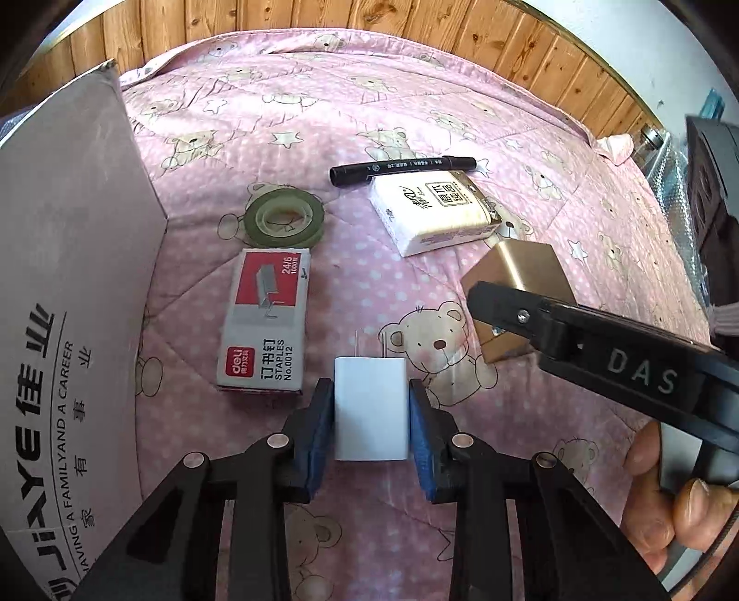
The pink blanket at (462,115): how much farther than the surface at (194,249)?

Roughly 14.6cm.

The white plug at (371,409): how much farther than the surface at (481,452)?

Roughly 3.5cm.

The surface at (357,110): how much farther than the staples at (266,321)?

Roughly 11.4cm.

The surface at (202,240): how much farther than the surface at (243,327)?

Roughly 3.1cm.

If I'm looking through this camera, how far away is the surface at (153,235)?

Depth: 12.8cm.

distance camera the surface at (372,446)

Maybe 10.1cm.

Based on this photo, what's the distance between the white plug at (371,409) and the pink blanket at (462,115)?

Estimated: 36.7cm.

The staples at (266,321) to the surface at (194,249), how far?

The distance is about 7.6cm.

